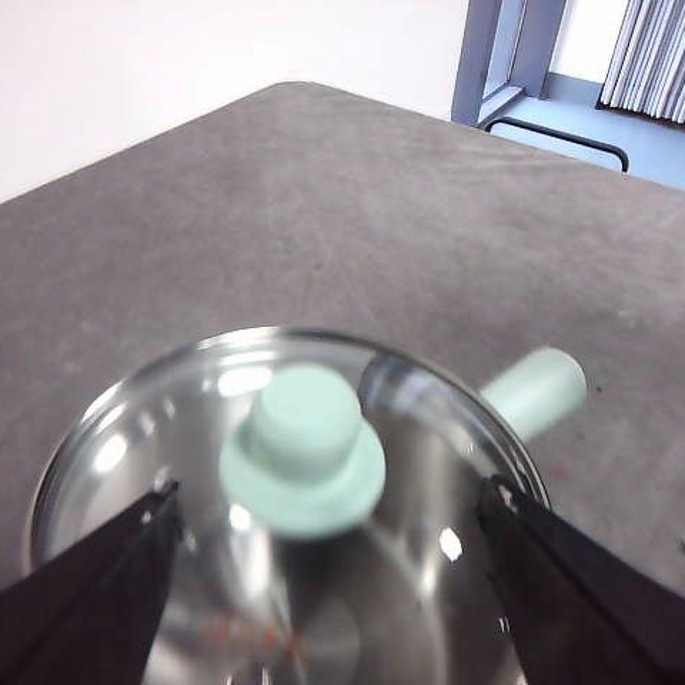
The up/down offset of the lid at x=371, y=602 from the tool axis, in the tool frame, is 0.095 m down.
In the pointing direction, the distance still to close between the jaws and the lid at x=371, y=602 is 0.078 m.
Taken left-right from the claw, the lid at x=371, y=602 is located 0.013 m right.
